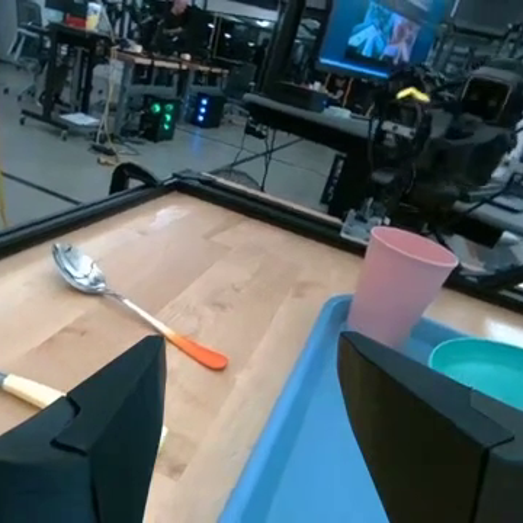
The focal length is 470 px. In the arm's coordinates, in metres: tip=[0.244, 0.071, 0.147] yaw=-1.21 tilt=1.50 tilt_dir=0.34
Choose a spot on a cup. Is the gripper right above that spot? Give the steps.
Cup: pixel (403, 284)
Where the gripper would land: below the picture
Offset right in the picture ≈ 0.195 m
Offset up in the picture ≈ 0.287 m
Picture right, in the arm's axes = (cos(yaw), sin(yaw)) = (cos(-1.21), sin(-1.21)) = (0.353, -0.936)
Picture up, in the arm's axes = (-sin(yaw), cos(yaw)) = (0.936, 0.353)
Move = offset right × picture right + offset up × picture up = 0.195 × (0.353, -0.936) + 0.287 × (0.936, 0.353) = (0.337, -0.081) m
Target = tip + move = (0.244, 0.071) + (0.337, -0.081) = (0.581, -0.010) m
Length of the move = √(0.337² + (-0.081)²) = 0.347 m
Lined up (within 0.02 m)? 0.347 ≥ 0.02, so no
